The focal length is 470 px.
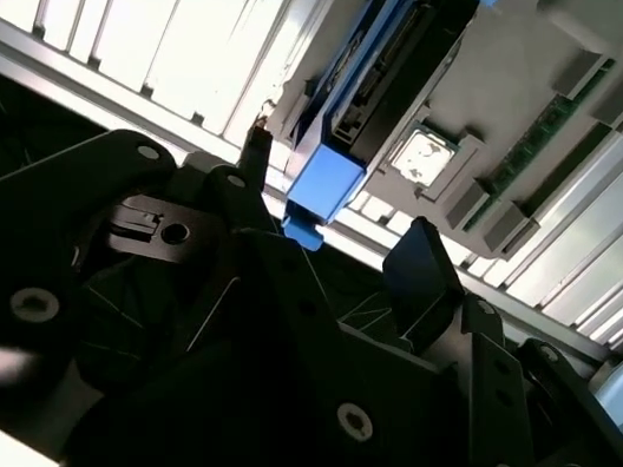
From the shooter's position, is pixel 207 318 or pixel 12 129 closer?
pixel 207 318

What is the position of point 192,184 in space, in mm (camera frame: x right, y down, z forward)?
(-28, -12, 110)

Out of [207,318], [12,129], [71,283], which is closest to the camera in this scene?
[71,283]

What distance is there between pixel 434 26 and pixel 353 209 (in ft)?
0.698

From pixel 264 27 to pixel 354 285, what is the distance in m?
1.156

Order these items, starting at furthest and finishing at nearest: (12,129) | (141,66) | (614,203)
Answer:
(12,129), (614,203), (141,66)

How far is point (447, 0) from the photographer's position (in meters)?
0.150

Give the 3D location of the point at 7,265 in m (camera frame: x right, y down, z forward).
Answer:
(-0.042, 0.005, 0.063)

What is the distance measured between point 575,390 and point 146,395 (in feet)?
0.308

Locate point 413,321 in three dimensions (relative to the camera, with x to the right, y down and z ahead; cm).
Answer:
(2.8, 2.4, 12.9)

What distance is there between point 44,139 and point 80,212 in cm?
131.8

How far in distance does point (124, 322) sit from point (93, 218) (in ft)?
4.878

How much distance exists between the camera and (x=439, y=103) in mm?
308

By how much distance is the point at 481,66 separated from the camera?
0.297m

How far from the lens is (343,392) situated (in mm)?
68

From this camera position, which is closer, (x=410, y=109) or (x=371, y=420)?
(x=371, y=420)

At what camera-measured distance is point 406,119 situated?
174 millimetres

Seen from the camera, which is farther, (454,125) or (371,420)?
(454,125)

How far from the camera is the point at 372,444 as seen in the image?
0.063 m

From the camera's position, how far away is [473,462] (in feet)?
0.230

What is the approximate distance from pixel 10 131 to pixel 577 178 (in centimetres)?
131.1

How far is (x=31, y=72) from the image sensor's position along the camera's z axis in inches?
12.27

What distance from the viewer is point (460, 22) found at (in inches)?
6.04
